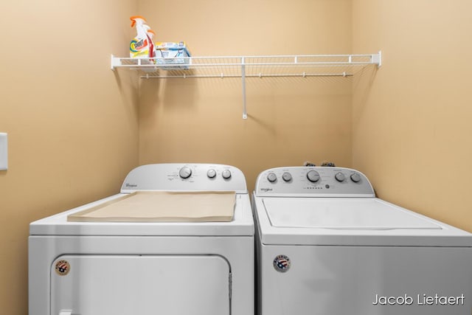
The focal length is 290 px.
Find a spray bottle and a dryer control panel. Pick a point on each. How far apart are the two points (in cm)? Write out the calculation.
Spray bottle: at (139, 38), depth ~ 153.2 cm
Dryer control panel: at (184, 178), depth ~ 151.0 cm
Offset across the image ~ 78.4 cm
Depth offset = 153.2 - 151.0 = 2.2 cm
Straight-line distance = sqrt(offset across the image**2 + depth offset**2) = sqrt(78.4**2 + 2.2**2) = 78.4 cm
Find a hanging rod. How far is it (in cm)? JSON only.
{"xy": [240, 75], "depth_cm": 177.2}
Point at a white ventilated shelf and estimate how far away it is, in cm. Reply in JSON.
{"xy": [248, 67], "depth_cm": 174.1}
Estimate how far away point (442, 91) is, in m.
1.02
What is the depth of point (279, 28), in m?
1.75
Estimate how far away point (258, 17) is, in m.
1.75
